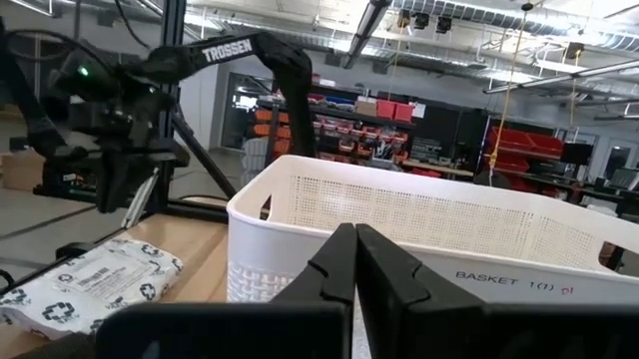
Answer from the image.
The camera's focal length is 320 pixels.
Is the surface at column 297, row 211 out past 100 centimetres from the camera?
Answer:
No.
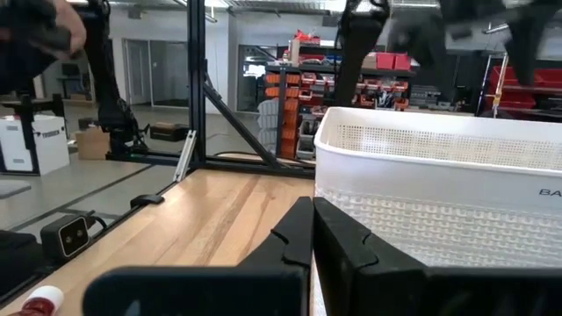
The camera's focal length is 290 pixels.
Is the surface at column 158, row 89 out past 300 centimetres from the camera?
Answer:
Yes.
